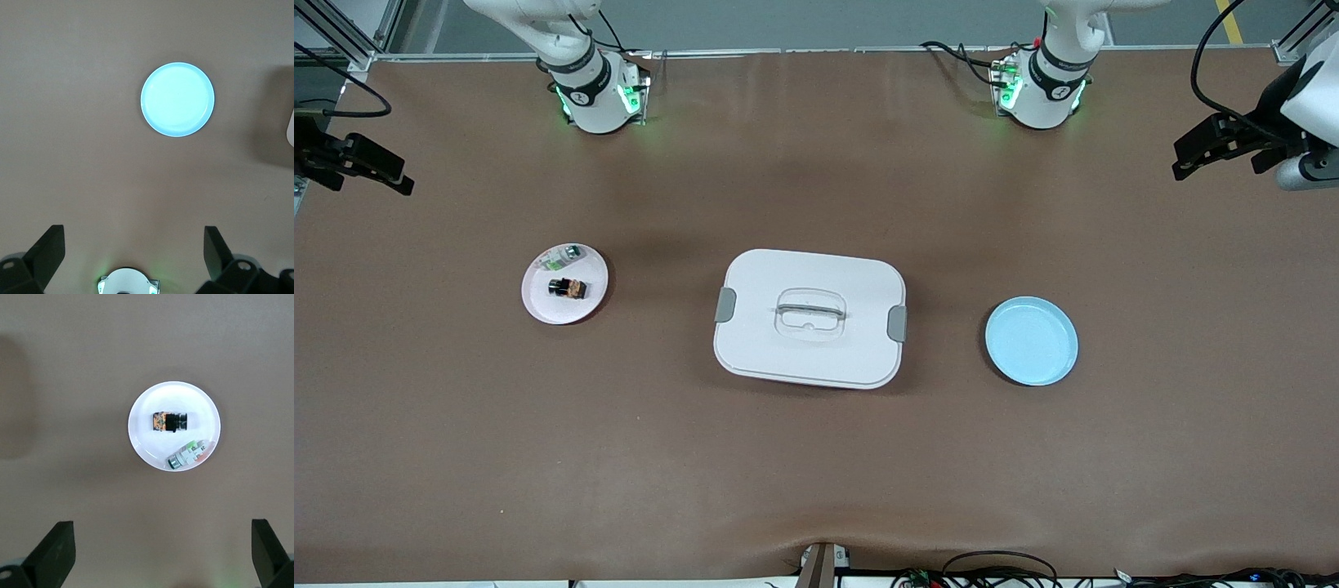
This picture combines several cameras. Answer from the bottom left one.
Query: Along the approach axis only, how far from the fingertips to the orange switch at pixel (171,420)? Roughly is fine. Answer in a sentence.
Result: Counting only the direction the gripper points, the orange switch at pixel (171,420) is ahead of the jaw tips by 428 millimetres.
